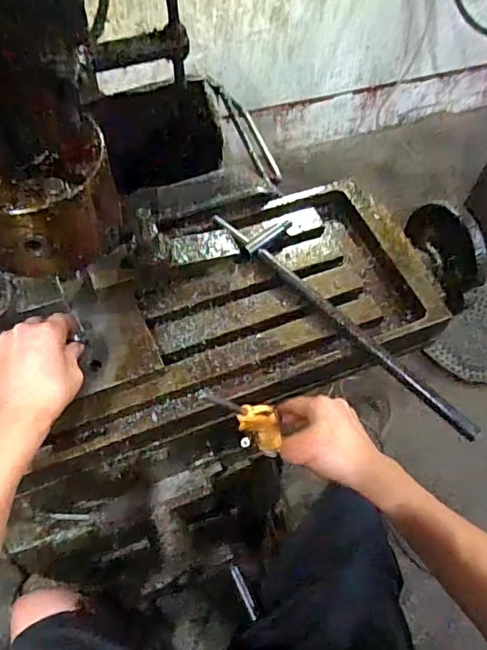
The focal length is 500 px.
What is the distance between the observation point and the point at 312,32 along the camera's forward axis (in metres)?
1.776

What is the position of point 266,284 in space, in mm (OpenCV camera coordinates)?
(26, -44, 597)

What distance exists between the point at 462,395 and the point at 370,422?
12.49 inches

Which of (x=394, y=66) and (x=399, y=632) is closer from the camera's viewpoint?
(x=399, y=632)

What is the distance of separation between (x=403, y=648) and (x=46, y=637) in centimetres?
43.6

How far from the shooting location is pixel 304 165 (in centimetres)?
213.0

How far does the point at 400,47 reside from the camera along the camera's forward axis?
188.5 centimetres

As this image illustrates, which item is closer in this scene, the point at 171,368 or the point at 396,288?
the point at 171,368

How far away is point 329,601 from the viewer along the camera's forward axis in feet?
1.830

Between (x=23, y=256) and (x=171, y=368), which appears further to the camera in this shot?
(x=171, y=368)

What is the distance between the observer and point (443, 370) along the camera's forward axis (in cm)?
162.4

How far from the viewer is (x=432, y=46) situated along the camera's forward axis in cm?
196.4

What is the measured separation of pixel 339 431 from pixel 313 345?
0.132 meters

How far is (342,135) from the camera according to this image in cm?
212.9

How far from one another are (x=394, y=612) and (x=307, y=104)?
1.831m

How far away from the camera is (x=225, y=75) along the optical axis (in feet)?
5.742

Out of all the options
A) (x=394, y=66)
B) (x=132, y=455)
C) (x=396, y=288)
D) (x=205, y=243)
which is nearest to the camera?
(x=132, y=455)

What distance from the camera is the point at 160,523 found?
60.6 cm

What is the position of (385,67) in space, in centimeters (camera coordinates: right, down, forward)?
(50.2, -88.8, 194.1)

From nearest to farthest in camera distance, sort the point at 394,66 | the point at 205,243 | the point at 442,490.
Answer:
the point at 205,243 → the point at 442,490 → the point at 394,66

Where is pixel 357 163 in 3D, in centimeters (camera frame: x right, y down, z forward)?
(48.1, -66.1, 225.1)

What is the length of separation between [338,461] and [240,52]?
5.224 feet

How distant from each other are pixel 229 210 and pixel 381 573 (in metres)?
0.497
